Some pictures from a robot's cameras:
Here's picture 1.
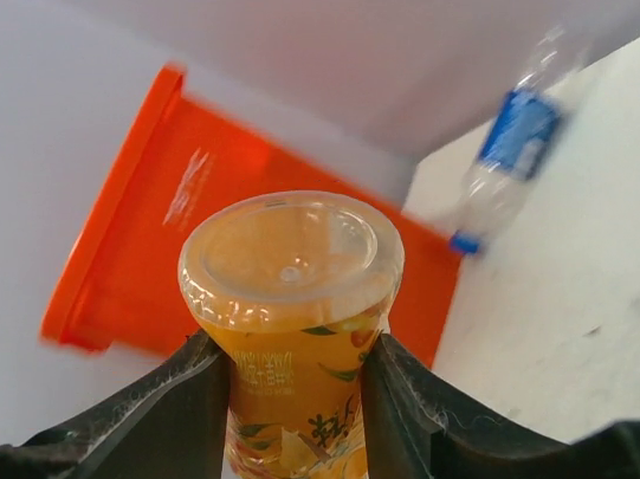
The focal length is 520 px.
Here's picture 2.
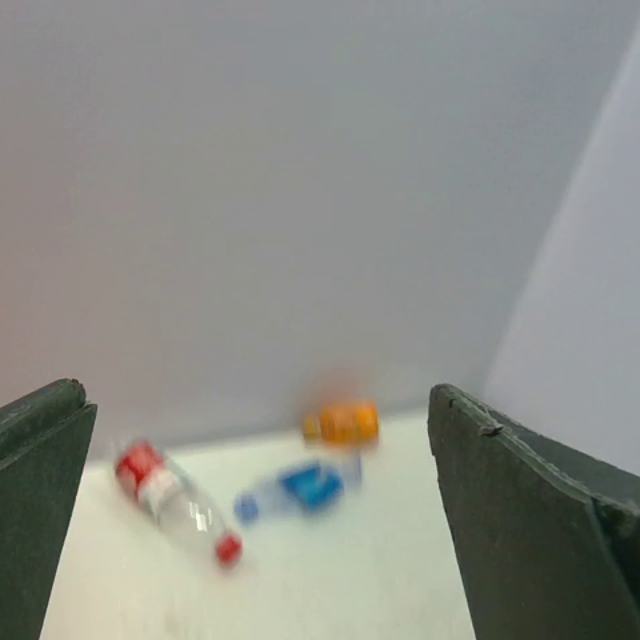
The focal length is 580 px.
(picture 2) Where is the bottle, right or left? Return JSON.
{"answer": "left"}

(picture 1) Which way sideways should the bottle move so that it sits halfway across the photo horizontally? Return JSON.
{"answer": "left"}

